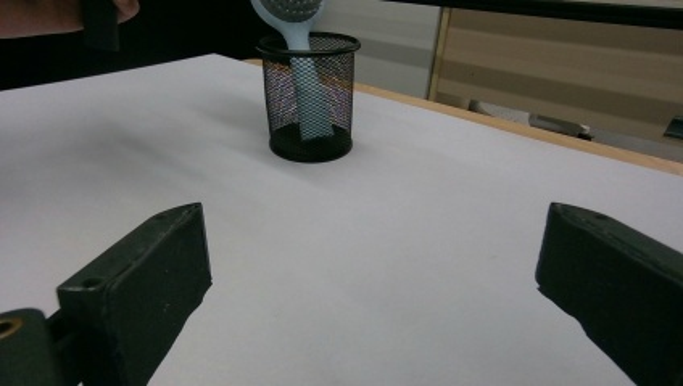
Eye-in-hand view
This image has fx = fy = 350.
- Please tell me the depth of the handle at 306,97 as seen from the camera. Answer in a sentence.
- The handle at 306,97 sits about 29.5 cm away.
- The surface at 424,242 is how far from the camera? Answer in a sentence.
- Its depth is about 23.7 cm.
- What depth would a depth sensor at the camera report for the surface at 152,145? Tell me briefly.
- Around 34.1 cm.
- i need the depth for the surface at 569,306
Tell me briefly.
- 8.7 cm.
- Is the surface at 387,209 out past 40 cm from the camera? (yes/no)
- No.
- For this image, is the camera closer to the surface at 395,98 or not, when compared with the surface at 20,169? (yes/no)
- No.
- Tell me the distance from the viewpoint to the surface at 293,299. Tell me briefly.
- 19.4 cm, roughly.
